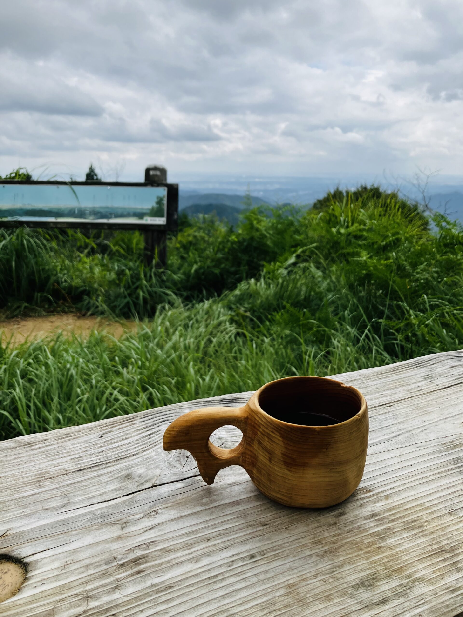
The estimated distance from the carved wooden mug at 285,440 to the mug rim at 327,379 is 7.3 cm.
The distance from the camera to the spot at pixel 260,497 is 42.0 cm.
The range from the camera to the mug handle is 41.9 cm.
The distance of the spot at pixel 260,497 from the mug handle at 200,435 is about 5.5 cm.
